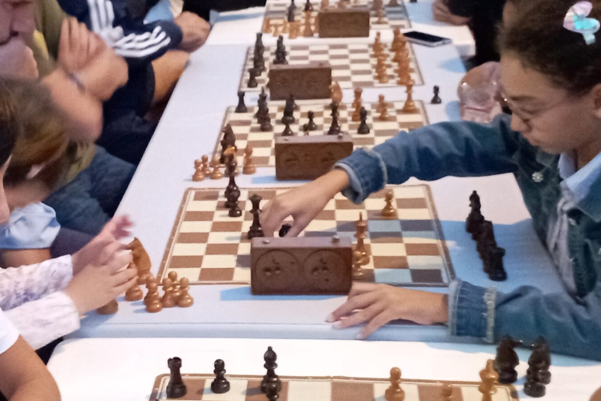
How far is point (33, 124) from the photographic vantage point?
209 centimetres

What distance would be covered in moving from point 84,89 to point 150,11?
1.42 metres

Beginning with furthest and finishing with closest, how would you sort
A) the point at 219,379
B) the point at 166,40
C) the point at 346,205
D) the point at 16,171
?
the point at 166,40, the point at 346,205, the point at 16,171, the point at 219,379

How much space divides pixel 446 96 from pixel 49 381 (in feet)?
6.46

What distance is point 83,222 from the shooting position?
2911 millimetres

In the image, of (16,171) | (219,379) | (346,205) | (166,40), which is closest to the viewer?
(219,379)

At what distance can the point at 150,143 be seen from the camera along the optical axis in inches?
116

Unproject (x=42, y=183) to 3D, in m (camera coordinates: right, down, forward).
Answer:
(-0.60, -0.04, 2.27)

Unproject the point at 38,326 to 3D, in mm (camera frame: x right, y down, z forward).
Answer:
(-529, 255, 1953)

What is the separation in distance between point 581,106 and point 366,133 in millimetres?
1008

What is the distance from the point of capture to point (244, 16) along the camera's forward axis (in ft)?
14.9

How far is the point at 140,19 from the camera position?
436 cm

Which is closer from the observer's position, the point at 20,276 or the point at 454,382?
the point at 454,382

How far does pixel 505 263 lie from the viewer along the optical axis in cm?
224

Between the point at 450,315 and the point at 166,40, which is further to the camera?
the point at 166,40

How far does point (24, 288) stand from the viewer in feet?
7.30

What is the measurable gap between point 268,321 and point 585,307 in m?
0.63

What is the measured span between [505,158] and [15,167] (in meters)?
1.26

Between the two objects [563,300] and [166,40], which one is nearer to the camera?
[563,300]

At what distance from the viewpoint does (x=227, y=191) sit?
2.52 meters

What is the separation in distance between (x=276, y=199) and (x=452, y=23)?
216 cm

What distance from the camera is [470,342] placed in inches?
76.8

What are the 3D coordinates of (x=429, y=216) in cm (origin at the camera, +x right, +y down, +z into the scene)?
(33, 4, 247)
